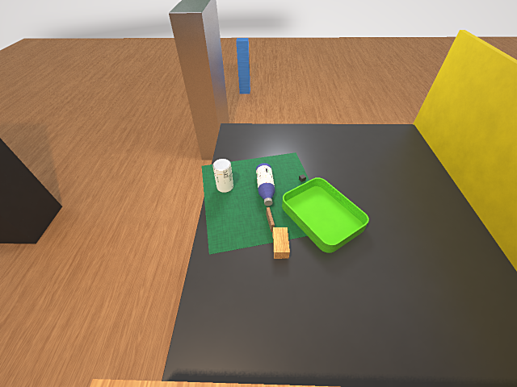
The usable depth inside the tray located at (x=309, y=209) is 4 centimetres.
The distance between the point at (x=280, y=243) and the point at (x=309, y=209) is 20 centimetres.
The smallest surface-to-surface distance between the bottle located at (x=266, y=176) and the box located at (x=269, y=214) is 3 centimetres.
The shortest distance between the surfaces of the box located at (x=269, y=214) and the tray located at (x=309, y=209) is 6 centimetres.
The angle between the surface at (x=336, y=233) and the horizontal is 0 degrees.
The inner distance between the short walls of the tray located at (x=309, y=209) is 25 centimetres.
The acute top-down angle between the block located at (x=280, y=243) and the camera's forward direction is 0 degrees.
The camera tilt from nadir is 43 degrees.
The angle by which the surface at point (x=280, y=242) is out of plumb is 90 degrees.
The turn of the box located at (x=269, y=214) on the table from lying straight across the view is 79 degrees.
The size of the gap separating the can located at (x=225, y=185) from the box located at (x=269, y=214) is 18 centimetres.
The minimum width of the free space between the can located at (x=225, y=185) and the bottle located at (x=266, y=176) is 9 centimetres.
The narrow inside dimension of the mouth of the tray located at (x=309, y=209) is 19 centimetres.
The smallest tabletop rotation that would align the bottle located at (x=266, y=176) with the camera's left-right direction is 85 degrees.
